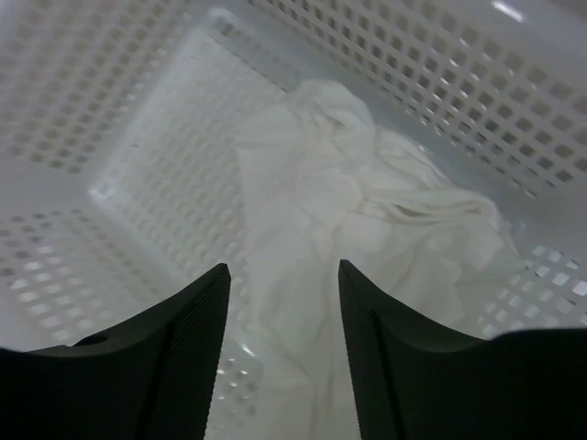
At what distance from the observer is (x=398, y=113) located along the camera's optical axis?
22.9cm

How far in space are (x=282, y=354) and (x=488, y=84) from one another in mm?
203

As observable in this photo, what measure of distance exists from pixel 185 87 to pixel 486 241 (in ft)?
0.799

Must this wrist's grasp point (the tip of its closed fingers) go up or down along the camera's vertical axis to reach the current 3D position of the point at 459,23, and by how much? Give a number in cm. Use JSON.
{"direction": "up", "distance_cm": 10.2}

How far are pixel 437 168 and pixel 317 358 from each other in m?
0.148

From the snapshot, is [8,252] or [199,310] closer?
[199,310]

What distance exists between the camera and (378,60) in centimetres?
20.5

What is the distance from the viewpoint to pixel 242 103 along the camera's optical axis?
0.269 meters

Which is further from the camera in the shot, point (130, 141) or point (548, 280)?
point (130, 141)

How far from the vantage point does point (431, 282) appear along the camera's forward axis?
0.222 meters

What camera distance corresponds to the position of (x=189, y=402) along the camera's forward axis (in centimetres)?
9.1

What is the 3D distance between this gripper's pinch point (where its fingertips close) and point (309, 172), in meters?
0.120

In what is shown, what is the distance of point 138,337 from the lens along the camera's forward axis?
2.98 inches

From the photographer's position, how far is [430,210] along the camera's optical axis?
231mm

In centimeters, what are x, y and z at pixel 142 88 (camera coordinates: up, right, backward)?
(10.0, -11.3, -26.6)

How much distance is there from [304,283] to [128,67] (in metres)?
0.192

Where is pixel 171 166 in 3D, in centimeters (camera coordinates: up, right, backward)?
(4.5, -9.7, -28.4)

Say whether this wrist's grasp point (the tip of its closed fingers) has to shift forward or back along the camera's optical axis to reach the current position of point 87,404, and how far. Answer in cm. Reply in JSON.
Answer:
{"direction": "back", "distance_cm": 9.6}

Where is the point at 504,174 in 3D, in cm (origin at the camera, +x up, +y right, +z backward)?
(2.8, 12.2, -20.7)

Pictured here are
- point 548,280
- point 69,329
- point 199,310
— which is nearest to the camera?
point 199,310

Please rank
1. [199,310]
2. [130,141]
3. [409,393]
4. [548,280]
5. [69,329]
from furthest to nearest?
[130,141]
[548,280]
[69,329]
[199,310]
[409,393]

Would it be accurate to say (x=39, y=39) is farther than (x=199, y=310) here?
Yes

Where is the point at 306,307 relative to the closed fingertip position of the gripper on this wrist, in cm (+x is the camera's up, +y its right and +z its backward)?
(-3.9, 1.3, -10.2)

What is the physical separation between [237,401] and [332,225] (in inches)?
5.07

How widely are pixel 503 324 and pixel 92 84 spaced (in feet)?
0.999

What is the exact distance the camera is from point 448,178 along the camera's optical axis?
9.01 inches

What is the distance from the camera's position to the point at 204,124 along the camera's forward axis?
0.277 m
